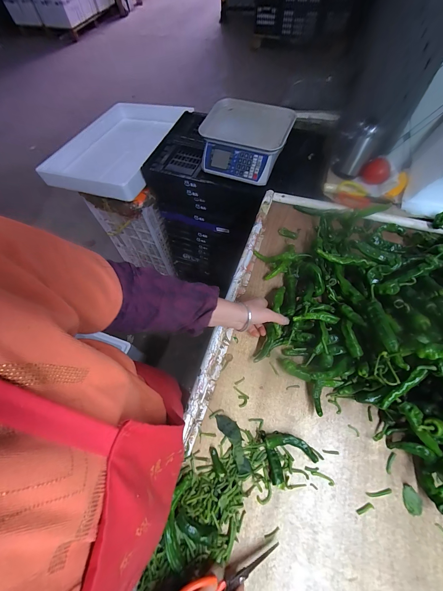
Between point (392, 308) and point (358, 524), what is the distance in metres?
0.380

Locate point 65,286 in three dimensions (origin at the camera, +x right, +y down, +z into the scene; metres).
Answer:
(-0.155, -0.009, 0.237)

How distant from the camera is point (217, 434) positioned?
0.460 meters

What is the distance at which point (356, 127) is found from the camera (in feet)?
2.207

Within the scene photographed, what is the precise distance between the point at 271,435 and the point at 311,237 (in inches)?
19.80

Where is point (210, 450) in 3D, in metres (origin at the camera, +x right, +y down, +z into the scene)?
(-0.021, 0.290, 0.447)

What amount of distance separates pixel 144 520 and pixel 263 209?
0.689 m

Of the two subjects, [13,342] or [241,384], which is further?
[241,384]

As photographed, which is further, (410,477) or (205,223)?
(205,223)

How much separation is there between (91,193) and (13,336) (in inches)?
38.93

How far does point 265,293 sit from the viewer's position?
0.596 metres

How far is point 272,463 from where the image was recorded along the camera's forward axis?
42.4cm

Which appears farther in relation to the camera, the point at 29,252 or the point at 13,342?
the point at 29,252

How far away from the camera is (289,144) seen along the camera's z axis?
891 millimetres

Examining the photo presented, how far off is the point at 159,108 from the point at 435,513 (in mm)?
1605

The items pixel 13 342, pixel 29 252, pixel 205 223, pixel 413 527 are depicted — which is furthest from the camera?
pixel 205 223

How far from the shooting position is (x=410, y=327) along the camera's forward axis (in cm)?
43.2

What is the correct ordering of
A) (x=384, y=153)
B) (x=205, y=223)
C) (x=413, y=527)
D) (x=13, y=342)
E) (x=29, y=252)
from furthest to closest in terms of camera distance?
(x=205, y=223), (x=384, y=153), (x=413, y=527), (x=29, y=252), (x=13, y=342)

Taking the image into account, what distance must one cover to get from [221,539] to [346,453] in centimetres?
26.0

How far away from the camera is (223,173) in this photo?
2.674ft

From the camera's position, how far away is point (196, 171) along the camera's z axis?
2.816ft

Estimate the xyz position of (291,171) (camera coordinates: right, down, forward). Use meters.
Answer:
(0.251, -0.449, 0.860)

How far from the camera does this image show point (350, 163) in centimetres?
73.7
